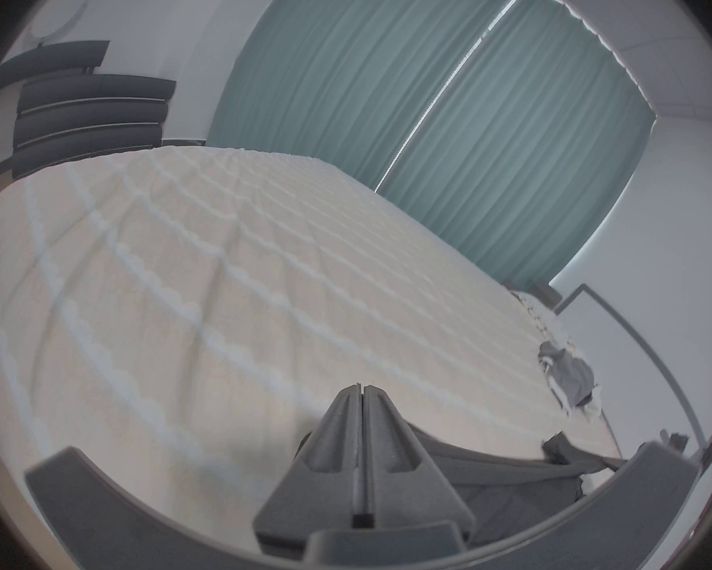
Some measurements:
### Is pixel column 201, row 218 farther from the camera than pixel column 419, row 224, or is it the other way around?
pixel column 419, row 224

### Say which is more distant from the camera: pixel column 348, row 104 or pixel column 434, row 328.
pixel column 348, row 104

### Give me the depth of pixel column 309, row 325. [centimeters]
21.5 cm

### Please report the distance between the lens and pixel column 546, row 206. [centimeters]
120.6 cm

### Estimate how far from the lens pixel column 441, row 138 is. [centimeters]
117.9 cm

